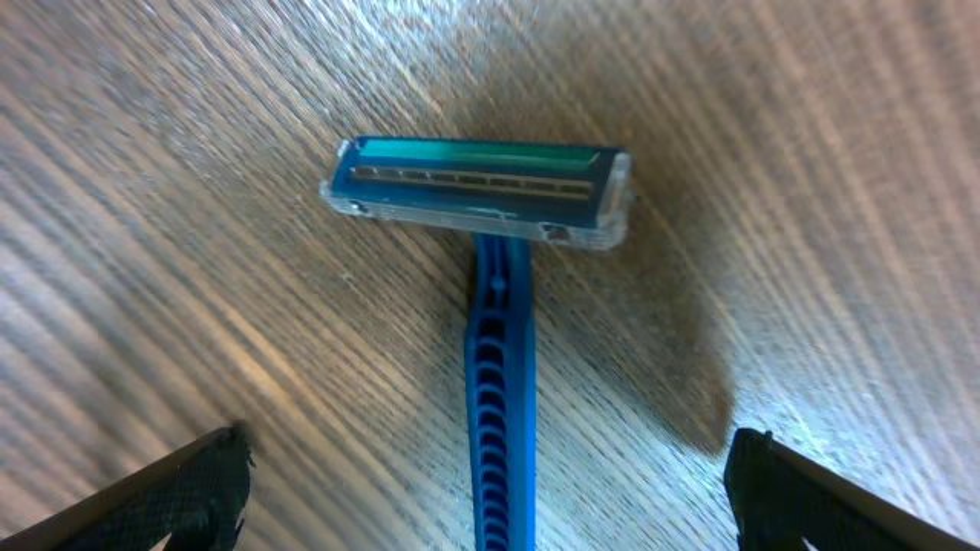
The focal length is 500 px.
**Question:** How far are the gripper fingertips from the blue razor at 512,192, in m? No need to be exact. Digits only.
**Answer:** 0.06

